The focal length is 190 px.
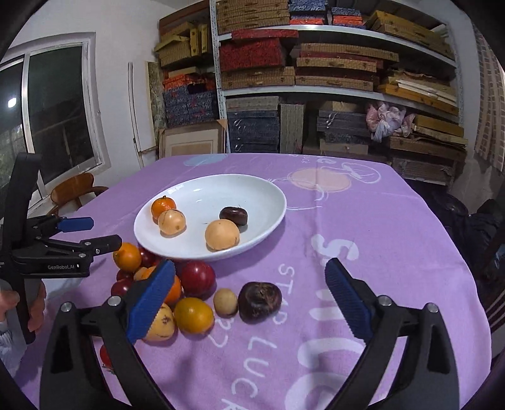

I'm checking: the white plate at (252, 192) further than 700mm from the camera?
no
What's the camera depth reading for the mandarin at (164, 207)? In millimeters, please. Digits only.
311
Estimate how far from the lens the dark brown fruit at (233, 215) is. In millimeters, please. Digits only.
274
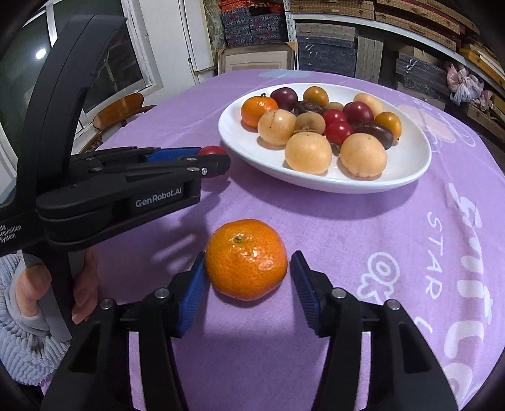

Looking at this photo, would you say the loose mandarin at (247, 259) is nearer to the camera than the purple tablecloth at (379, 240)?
yes
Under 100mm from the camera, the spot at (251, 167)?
no
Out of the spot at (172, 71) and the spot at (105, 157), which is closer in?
spot at (105, 157)
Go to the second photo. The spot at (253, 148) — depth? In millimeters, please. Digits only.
201
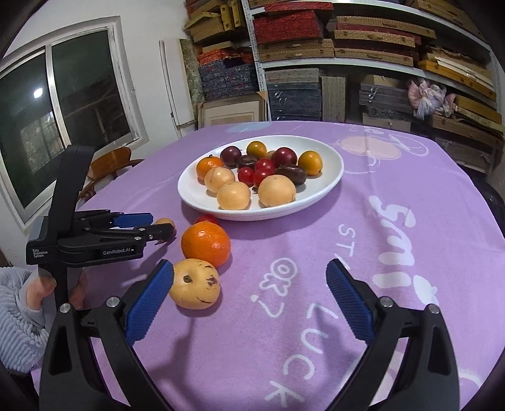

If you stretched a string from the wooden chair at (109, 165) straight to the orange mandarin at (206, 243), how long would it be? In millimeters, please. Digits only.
1084
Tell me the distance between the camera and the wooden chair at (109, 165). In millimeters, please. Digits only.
880
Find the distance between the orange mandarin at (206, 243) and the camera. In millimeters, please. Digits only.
167
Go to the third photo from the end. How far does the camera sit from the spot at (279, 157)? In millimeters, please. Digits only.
645
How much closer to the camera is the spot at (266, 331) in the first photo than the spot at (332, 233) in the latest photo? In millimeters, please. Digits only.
39
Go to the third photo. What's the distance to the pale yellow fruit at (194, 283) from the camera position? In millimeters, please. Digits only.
138
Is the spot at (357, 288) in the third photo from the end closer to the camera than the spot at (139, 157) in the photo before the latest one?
yes
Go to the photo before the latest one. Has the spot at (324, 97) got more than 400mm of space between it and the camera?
no
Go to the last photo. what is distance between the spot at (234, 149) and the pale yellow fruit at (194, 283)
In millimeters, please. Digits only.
262
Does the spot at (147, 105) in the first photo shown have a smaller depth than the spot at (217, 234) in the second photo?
no
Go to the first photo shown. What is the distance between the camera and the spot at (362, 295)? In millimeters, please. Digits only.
70
